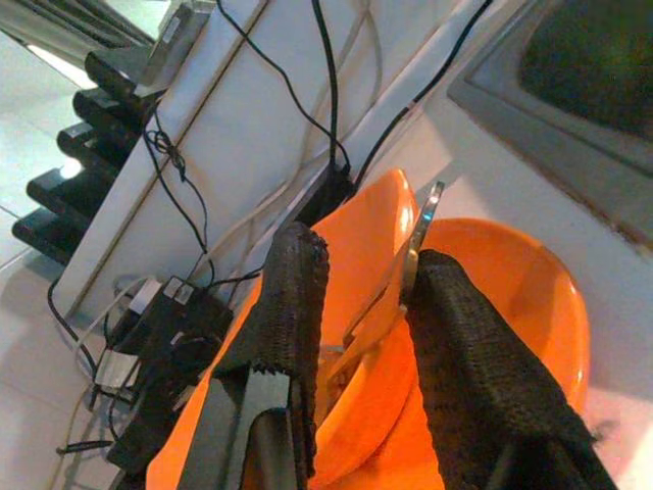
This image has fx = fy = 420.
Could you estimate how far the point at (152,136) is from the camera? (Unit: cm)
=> Roughly 49.7 cm.
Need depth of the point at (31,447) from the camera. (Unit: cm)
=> Close to 53.8 cm.
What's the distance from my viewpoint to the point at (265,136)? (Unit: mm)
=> The depth is 510 mm.
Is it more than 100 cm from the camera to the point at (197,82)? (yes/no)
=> no
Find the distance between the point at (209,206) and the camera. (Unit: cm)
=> 56.1 cm or so.
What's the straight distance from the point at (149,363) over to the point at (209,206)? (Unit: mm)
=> Estimated: 219 mm.
